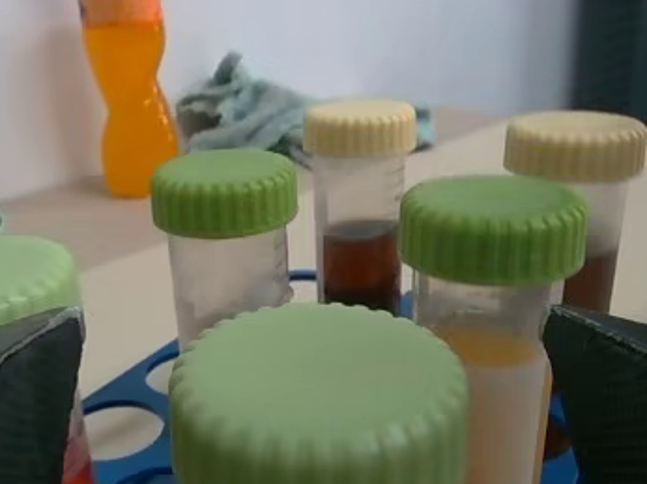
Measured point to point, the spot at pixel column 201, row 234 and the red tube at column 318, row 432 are 93 mm apart.
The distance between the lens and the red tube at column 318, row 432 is 73 mm.
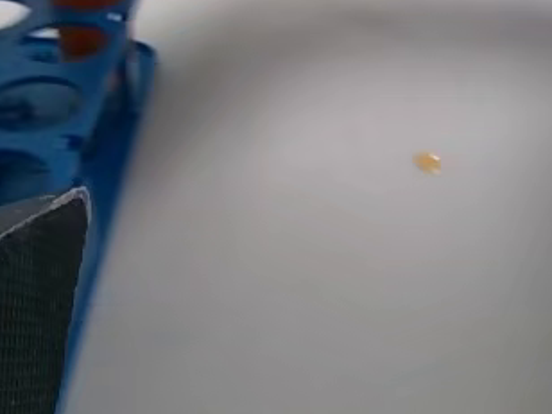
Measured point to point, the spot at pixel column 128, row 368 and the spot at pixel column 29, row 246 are 107 mm apart.
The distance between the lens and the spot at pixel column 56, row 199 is 90 mm.
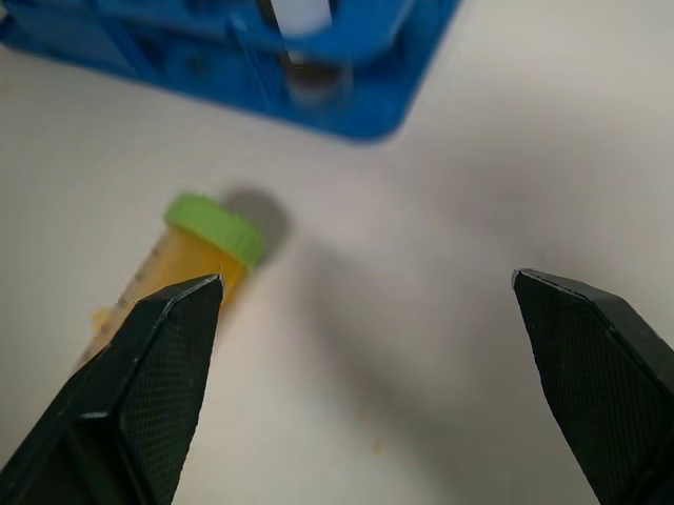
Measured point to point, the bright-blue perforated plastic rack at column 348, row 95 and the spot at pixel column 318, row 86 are 16 mm apart.
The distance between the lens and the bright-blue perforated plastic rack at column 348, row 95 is 171 mm.
